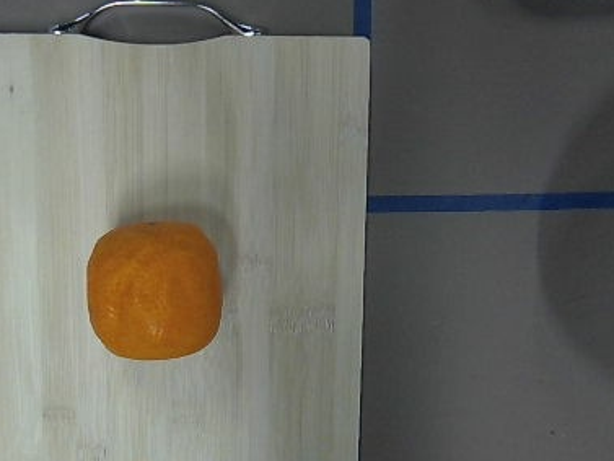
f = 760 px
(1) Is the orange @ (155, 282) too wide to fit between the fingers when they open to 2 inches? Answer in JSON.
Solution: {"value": true}
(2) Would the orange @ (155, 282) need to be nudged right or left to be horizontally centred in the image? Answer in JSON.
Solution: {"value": "right"}
